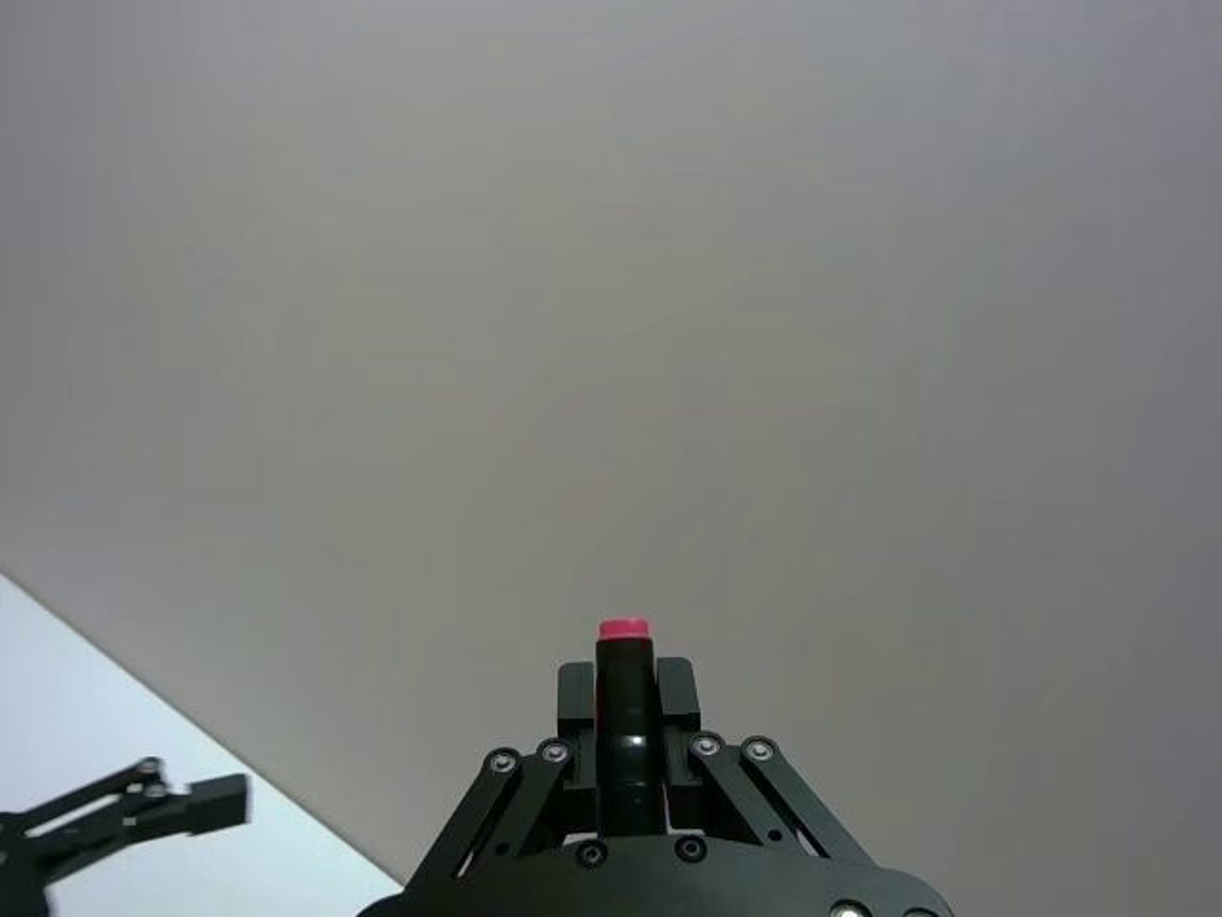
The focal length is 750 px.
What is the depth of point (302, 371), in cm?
44.3
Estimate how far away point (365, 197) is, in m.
0.400
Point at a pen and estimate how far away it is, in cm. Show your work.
Location: (625, 673)
Opposite edges: (596, 729), (661, 726)
Size in pixels = √((661 - 596)² + (729 - 726)²) = 65 px
Actual size ≈ 1.2 cm
Depth = focal length × actual size / size in pixels = 750 × 1.2 / 65 = 13.8 cm
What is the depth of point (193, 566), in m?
0.526
